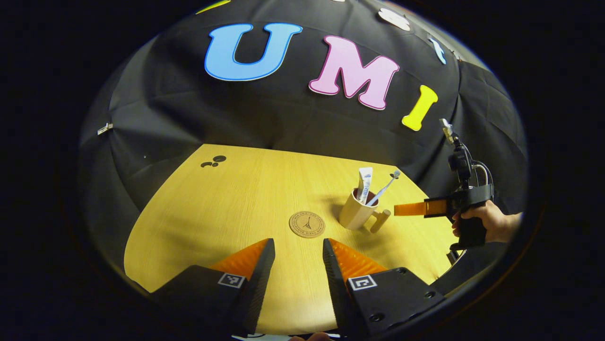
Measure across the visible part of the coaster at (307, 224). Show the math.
Real size ~ 9.4 cm
Opposite edges: (288, 222), (325, 227)
Apparent size = sqrt((325 - 288)**2 + (227 - 222)**2) = 37 px
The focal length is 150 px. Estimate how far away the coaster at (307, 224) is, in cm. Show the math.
Distance = focal length * real size / apparent size = 150 * 9.4 / 37 = 38.1 cm
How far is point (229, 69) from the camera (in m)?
0.362
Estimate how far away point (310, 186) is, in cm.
50.9
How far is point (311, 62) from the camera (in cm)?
40.0
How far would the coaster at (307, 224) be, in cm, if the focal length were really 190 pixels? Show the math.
Distance = focal length * real size / apparent size = 190 * 9.4 / 37 = 48.3 cm
